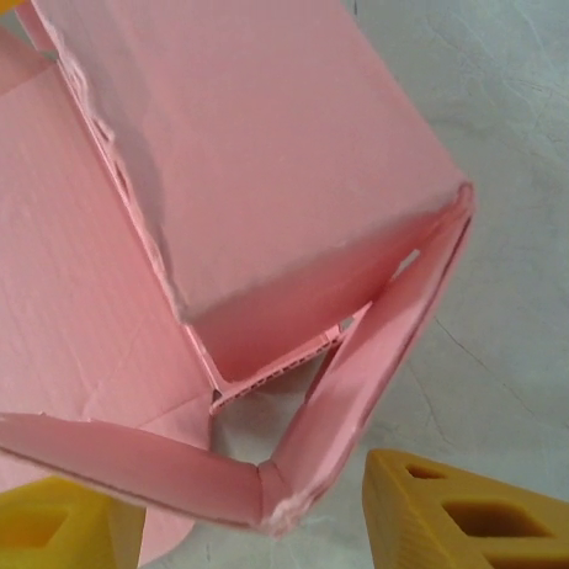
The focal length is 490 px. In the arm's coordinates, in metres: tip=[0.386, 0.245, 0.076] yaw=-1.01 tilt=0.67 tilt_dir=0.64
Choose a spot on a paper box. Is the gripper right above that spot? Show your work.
Paper box: at (116, 233)
Spot straight below the gripper: (264, 448)
Gap right in the image ≈ -0.048 m
Gap up in the image ≈ 0.070 m
Image right, in the arm's axes = (cos(yaw), sin(yaw)) = (cos(-1.01), sin(-1.01)) = (0.532, -0.847)
Image up, in the arm's axes = (-sin(yaw), cos(yaw)) = (0.847, 0.532)
Move = gap right · image right + gap up · image up = -0.048 · (0.532, -0.847) + 0.070 · (0.847, 0.532) = (0.034, 0.078) m
Goal = tip + move = (0.386, 0.245) + (0.034, 0.078) = (0.420, 0.323) m
Length of the move = √(0.034² + 0.078²) = 0.085 m
Lined up (within 0.02 m)? 0.085 ≥ 0.02, so no
